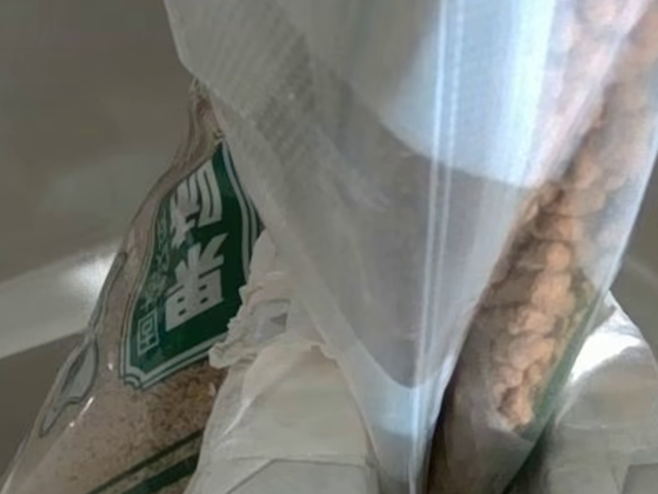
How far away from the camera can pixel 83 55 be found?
0.309 metres

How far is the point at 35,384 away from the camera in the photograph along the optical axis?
0.346m

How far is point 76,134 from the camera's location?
0.320 metres

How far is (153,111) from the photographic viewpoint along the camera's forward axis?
0.328m

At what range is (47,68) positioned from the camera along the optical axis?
306 mm

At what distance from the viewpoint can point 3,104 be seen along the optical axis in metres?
0.305

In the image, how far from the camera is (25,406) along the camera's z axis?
0.335 m
